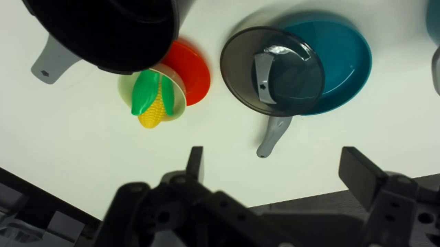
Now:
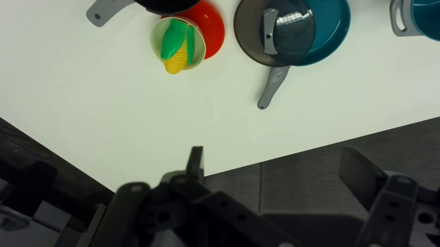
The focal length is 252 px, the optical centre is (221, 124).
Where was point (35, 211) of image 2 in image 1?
[48, 223]
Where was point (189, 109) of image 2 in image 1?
[179, 153]
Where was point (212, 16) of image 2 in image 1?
[193, 60]
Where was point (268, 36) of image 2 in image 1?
[262, 86]
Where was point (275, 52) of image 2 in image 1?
[273, 101]
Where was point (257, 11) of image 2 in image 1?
[247, 56]
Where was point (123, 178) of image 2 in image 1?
hidden
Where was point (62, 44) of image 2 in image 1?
[29, 89]
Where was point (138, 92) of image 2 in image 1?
[120, 136]
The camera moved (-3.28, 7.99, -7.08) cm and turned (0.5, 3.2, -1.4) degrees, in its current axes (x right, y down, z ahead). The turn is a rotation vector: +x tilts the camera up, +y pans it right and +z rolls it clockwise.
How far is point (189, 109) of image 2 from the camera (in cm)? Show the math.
Match in image 1: (179, 153)
Lens distortion: small
Corrected for the turn = (179, 153) rotated by (-0.5, -3.2, 1.4) degrees = (164, 154)
Disparity in y = 154 − 109 = 45 px
Pixels from centre = 154 − 124 = 30 px
Depth = (focal length × move down − pixels from centre × move ahead) ÷ disparity = (252 × 7.99 − 30 × (-7.08)) ÷ 45 = (2013.48 − (-212.4)) ÷ 45 = 2225.88 ÷ 45 = 49.5 cm
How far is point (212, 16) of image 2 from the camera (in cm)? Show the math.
Match in image 1: (193, 60)
Lens distortion: small
Corrected for the turn = (193, 60) rotated by (-0.5, -3.2, 1.4) degrees = (180, 61)
Disparity in y = 61 − 16 = 45 px
Pixels from centre = 61 − 124 = -63 px
Depth = (focal length × move down − pixels from centre × move ahead) ÷ disparity = (252 × 7.99 − (-63) × (-7.08)) ÷ 45 = (2013.48 − 446.04) ÷ 45 = 1567.44 ÷ 45 = 34.8 cm
